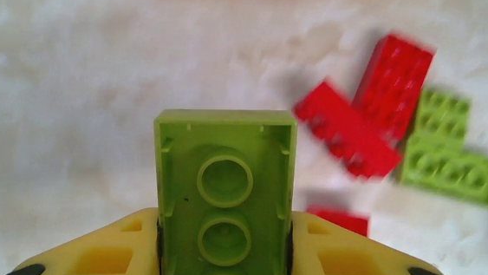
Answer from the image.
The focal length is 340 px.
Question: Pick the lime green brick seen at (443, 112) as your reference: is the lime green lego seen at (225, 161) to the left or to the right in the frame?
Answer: left

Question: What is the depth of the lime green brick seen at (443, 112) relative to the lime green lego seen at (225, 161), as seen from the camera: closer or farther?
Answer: farther

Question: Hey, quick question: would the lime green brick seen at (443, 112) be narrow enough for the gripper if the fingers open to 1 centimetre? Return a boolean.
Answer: False

